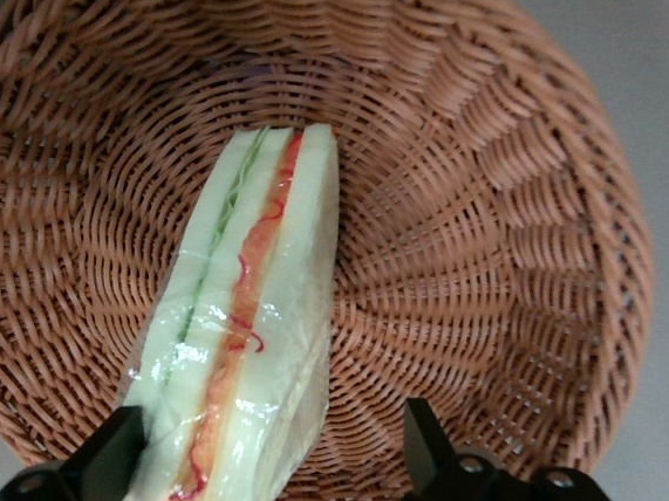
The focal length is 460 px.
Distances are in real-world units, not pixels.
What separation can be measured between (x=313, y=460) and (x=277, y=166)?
0.17 metres

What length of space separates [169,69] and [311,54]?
0.06m

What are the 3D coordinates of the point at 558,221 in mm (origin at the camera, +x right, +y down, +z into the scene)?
(84, -11, 169)

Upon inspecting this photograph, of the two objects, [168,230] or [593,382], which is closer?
[593,382]

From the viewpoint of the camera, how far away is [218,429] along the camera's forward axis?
12.8 cm

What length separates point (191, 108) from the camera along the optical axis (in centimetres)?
20.0

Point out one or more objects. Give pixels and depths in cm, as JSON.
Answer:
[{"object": "round reddish-brown wicker basket", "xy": [491, 203], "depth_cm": 19.8}, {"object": "sandwich", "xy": [246, 356], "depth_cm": 13.4}]

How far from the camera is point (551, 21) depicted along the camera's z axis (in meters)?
0.19

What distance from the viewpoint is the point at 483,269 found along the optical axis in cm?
20.1

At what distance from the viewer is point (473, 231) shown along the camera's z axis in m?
0.20

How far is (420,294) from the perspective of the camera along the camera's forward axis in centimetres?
20.8

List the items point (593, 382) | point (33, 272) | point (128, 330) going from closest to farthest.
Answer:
1. point (593, 382)
2. point (33, 272)
3. point (128, 330)

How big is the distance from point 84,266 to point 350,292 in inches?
5.40

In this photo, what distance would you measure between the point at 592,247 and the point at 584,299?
0.02 meters

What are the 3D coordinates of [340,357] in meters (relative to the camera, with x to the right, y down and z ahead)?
(0.003, 0.055, 0.230)

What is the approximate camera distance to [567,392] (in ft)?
0.60

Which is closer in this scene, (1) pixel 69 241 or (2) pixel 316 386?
(2) pixel 316 386

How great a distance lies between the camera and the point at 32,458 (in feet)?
0.73
